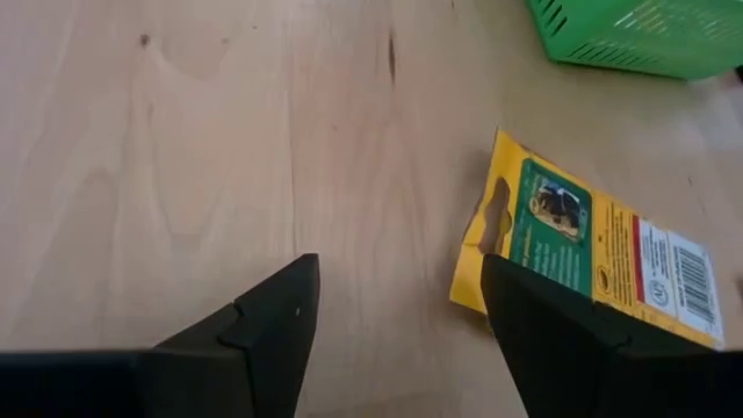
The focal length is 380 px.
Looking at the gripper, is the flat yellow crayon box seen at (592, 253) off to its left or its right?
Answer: right
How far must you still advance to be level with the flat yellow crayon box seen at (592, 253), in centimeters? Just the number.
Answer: 3.1
